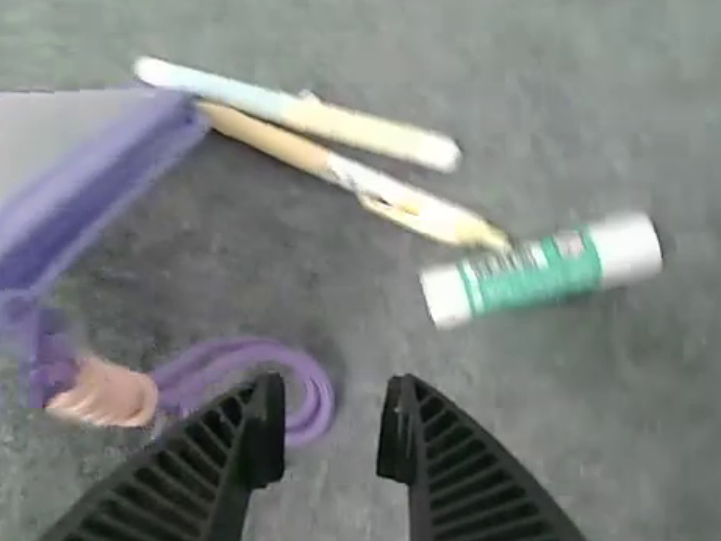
What is the depth separation between the glue stick at (541, 272) and point (338, 75), the farther of the two?
55 millimeters
Camera-to-point (322, 512) range?
248 millimeters
What's the z-distance of point (559, 175) from the camera?
278 millimeters
Depth reading at point (703, 349)?
251 millimeters
How far off is point (222, 118) from whoever took this picture?
295 millimeters
